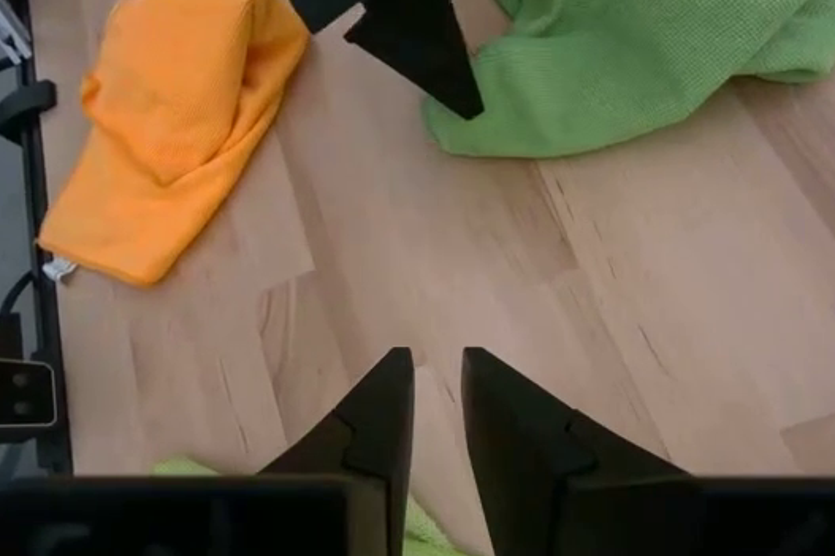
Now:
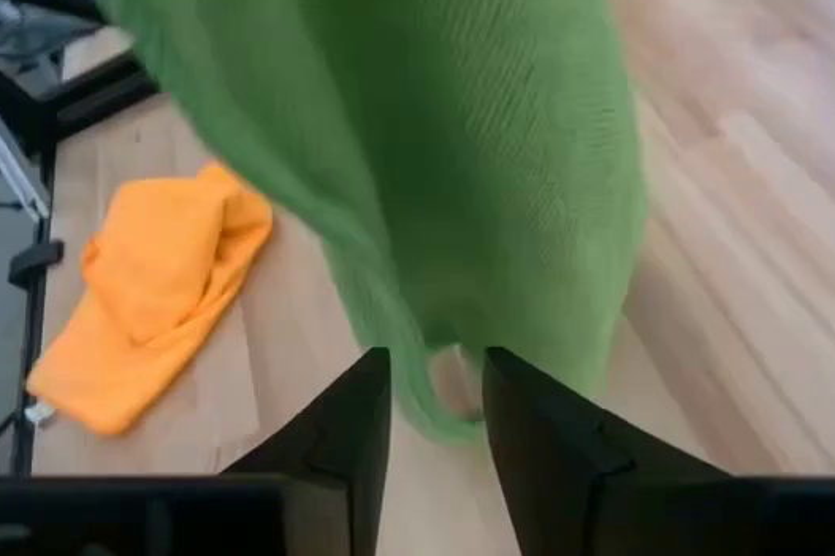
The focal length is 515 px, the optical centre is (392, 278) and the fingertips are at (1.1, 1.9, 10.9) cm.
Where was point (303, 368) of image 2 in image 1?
[359, 195]
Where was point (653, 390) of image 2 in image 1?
[775, 180]
